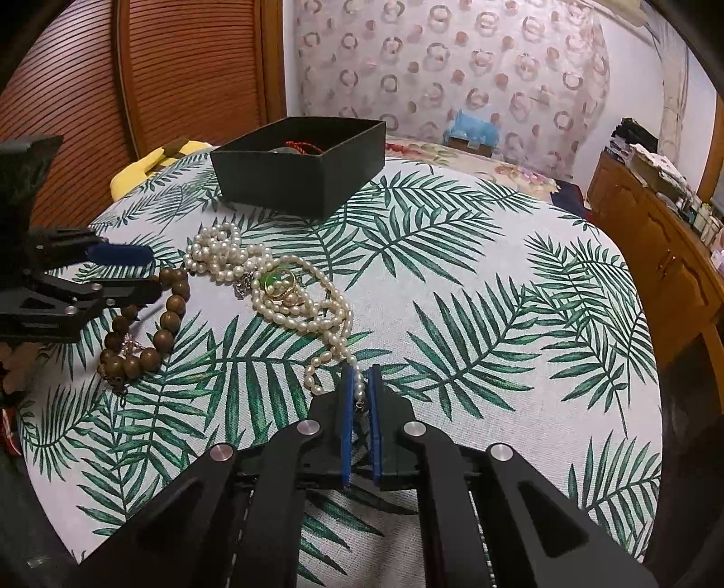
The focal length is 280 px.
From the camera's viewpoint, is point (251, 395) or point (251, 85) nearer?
point (251, 395)

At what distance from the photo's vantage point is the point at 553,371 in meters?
0.129

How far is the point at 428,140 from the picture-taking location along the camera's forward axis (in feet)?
5.863

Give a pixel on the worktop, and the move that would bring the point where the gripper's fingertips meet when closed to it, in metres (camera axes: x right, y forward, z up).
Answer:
[497, 294], offset (0.088, 0.037, 0.043)

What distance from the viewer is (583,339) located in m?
0.142

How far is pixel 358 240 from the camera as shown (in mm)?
200

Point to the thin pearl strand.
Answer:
[316,308]

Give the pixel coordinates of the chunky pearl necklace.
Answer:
[217,253]

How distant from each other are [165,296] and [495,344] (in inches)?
8.62

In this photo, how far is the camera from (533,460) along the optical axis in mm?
99

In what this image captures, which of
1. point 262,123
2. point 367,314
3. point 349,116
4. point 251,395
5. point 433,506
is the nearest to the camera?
point 433,506

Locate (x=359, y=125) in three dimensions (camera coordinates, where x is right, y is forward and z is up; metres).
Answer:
(-0.001, 0.253, 0.191)

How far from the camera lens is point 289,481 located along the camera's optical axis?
0.058 m

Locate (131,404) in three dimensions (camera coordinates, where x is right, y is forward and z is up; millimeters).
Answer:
(-133, 113, -57)

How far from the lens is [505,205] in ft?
0.790

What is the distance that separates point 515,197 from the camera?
249mm

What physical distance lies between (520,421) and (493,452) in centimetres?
6.5

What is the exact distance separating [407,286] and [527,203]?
0.632ft

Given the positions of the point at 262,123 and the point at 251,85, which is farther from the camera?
the point at 262,123

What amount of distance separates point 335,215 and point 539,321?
175 mm
